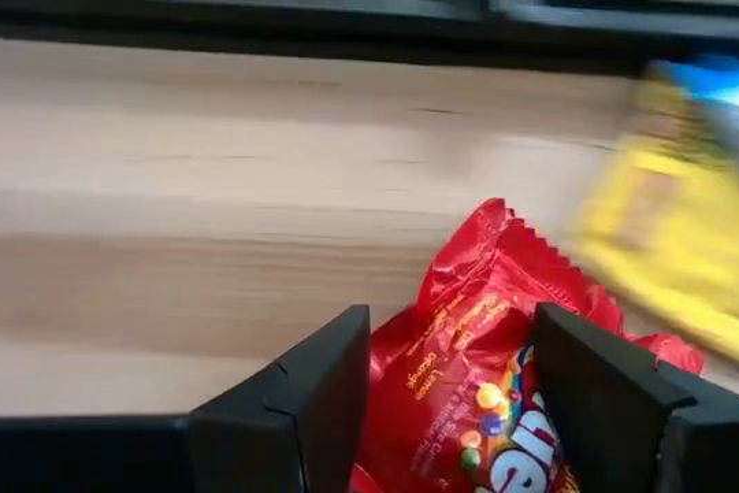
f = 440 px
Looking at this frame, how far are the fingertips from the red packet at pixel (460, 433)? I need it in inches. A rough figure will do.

1

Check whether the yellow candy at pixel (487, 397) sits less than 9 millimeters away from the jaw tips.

no

